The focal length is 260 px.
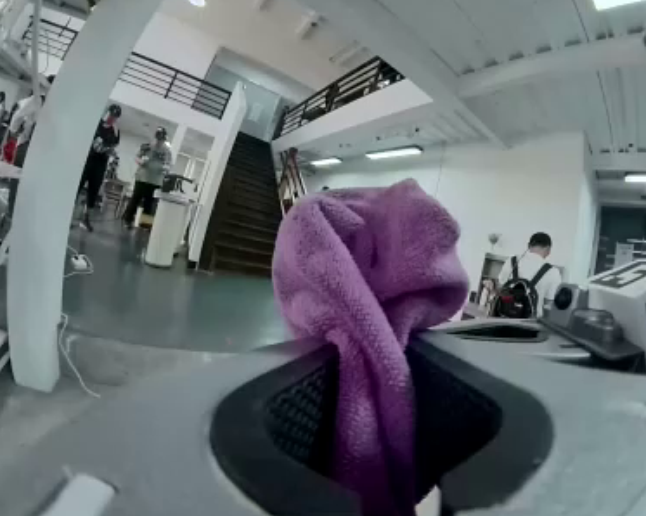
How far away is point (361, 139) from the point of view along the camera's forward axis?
4.243 metres

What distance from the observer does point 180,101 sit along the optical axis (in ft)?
17.840

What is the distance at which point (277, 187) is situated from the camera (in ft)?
17.640

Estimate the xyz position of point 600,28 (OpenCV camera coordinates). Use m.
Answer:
(1.768, -1.443, 0.669)

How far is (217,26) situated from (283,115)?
9.647 ft

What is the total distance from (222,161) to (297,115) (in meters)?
3.934

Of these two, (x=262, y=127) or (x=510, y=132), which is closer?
(x=510, y=132)

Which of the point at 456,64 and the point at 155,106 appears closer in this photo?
the point at 456,64

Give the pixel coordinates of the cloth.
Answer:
(369, 284)

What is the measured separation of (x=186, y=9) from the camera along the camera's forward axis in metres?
4.541

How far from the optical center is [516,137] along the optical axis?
239.2 centimetres

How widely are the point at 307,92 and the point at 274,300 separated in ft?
21.831

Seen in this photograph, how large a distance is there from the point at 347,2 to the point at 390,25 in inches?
15.76

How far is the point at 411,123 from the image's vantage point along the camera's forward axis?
312.9 cm

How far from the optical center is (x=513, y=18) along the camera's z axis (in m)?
0.987

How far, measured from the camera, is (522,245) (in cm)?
235.1

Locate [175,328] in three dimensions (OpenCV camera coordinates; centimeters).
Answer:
(-97.8, 48.4, 171.9)
